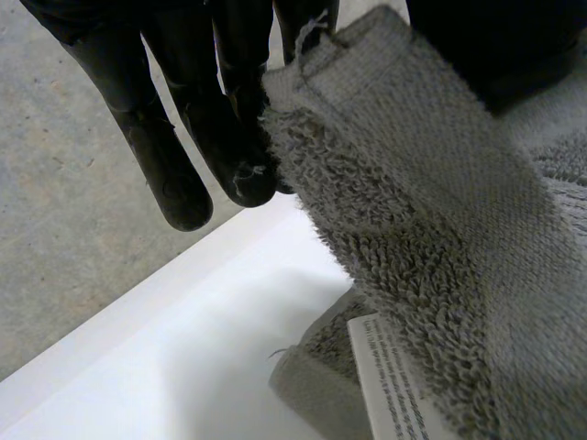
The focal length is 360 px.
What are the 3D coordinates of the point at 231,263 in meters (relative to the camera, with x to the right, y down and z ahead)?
(-0.065, 0.042, 0.371)

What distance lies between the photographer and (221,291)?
333 millimetres

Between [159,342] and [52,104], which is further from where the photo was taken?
[52,104]

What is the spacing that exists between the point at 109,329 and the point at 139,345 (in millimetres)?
79

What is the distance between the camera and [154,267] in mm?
459

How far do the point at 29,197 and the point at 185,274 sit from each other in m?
0.190

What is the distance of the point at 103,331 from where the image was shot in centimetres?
37.4

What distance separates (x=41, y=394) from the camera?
1.051 ft

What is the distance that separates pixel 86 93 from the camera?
1.368 feet

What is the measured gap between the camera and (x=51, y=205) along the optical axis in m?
0.403

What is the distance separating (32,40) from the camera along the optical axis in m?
0.390

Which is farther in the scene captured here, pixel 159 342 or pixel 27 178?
pixel 27 178

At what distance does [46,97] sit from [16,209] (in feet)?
0.420

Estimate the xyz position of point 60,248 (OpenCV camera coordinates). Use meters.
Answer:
(-0.267, 0.030, 0.408)

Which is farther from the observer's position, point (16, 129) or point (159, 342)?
point (16, 129)

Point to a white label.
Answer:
(394,376)

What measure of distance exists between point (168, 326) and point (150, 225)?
176 millimetres

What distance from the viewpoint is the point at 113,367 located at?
304 millimetres
